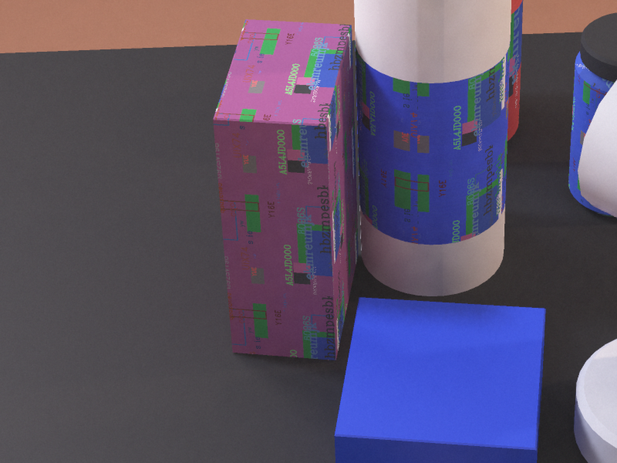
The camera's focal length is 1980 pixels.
**Question:** Work out which of the point at (596, 206) and the point at (31, 163) is closer to the camera.
**Answer:** The point at (596, 206)

**Question:** Is the box seen at (288, 187) nearer than 60 cm to the camera or not? True or false?
**Answer:** False

**Question:** What's the depth of the point at (408, 373) in this frame?
**Answer:** 106 cm

